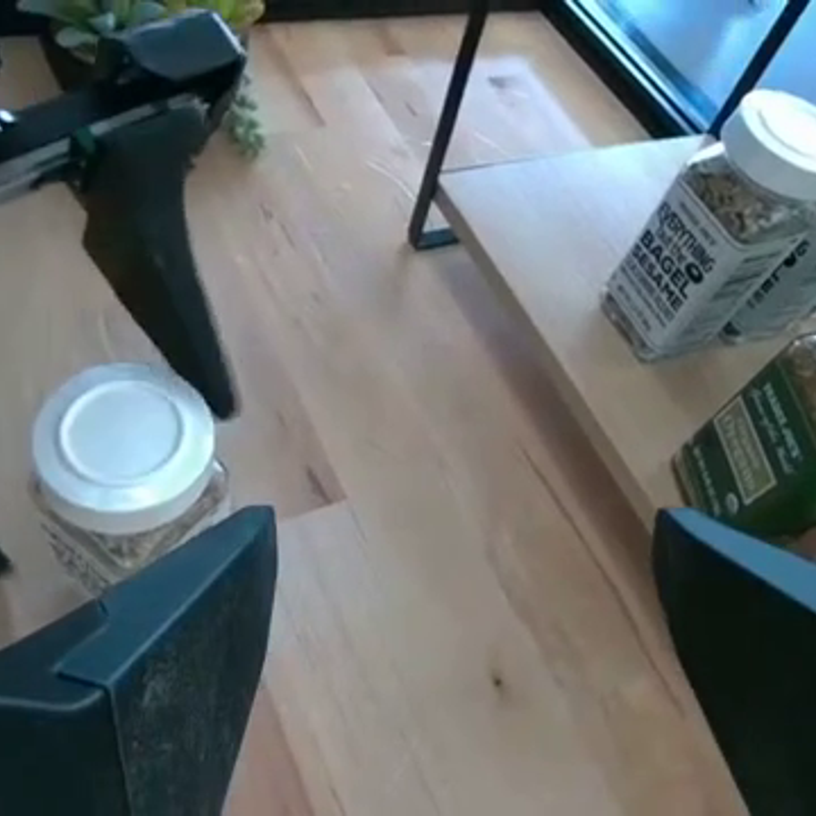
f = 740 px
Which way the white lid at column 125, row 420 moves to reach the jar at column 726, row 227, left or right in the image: right.
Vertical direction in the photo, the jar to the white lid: down.
